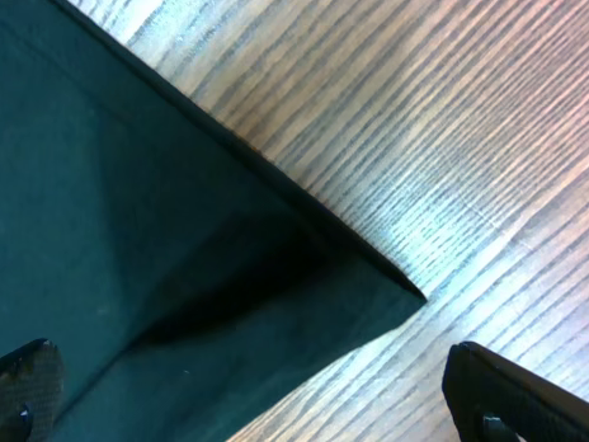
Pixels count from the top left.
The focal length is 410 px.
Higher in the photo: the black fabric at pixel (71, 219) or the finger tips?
the black fabric at pixel (71, 219)
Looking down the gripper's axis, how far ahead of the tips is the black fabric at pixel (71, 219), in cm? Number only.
7.7
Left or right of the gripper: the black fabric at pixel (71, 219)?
left
